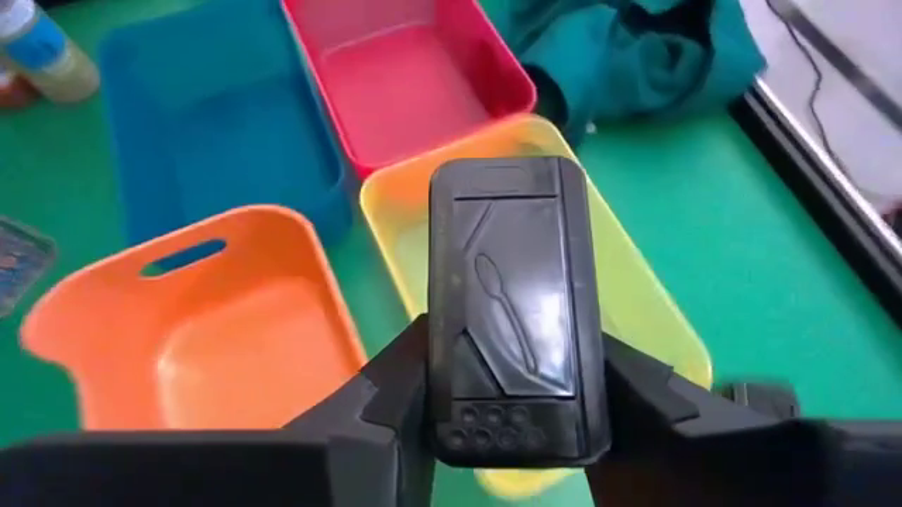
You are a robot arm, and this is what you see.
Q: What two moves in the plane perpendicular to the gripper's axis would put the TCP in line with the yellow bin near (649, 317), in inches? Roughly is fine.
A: Go 4 inches right and 3 inches down.
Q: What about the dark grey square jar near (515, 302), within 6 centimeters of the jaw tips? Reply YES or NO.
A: YES
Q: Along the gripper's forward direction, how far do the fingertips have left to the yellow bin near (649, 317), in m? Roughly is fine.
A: Something like 0.13 meters.
